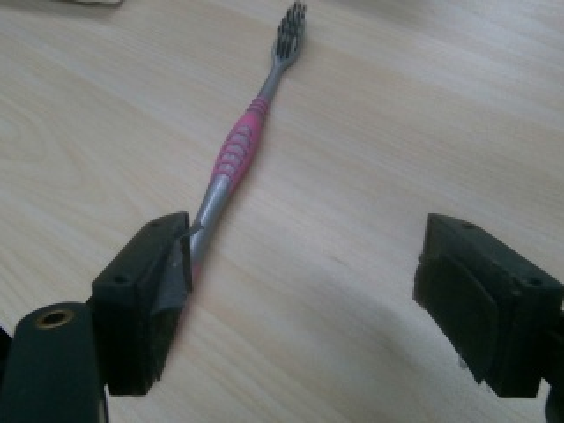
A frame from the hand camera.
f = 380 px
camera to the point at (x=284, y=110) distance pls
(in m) 0.183m
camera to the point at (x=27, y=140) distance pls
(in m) 0.191m
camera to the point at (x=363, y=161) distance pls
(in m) 0.166m
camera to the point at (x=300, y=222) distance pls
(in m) 0.157m
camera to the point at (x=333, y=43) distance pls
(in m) 0.199m
